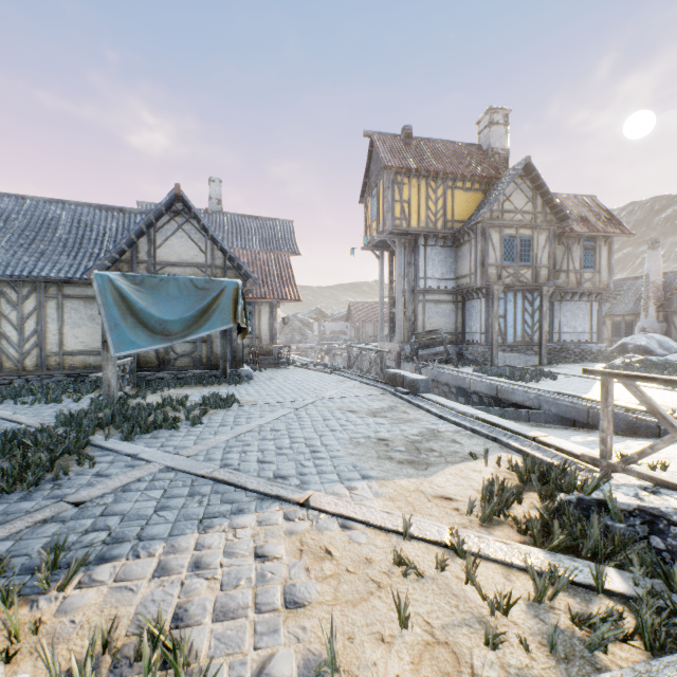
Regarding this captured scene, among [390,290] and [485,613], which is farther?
[390,290]

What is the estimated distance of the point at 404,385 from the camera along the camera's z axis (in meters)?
9.52

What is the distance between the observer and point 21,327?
33.5 feet

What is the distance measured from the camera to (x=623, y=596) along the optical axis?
2291mm

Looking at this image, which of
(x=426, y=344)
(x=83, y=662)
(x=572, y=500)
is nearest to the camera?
(x=83, y=662)

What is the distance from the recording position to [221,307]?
848 cm

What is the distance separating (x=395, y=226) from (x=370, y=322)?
31184mm

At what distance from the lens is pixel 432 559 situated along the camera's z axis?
2.70 m

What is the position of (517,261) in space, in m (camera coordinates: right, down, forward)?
(8.90, -3.81, 16.80)

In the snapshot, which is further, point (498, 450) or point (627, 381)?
point (498, 450)

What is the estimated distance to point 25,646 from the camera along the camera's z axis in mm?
1949

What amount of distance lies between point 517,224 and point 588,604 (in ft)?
58.3

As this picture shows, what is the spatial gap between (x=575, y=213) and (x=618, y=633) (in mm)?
22923

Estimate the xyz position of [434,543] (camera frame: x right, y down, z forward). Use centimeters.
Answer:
(81, 174, 287)

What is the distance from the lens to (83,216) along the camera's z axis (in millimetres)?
12031

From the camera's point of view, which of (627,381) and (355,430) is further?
(355,430)

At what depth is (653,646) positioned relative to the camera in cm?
192

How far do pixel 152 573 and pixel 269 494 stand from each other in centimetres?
132

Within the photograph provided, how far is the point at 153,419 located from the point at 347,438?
3783 mm

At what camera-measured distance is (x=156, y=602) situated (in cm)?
227

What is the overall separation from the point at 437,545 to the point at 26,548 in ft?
11.3

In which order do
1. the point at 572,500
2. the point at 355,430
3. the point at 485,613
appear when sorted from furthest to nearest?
the point at 355,430, the point at 572,500, the point at 485,613

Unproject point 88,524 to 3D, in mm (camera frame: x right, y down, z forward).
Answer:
(-2349, 1743, 3178)
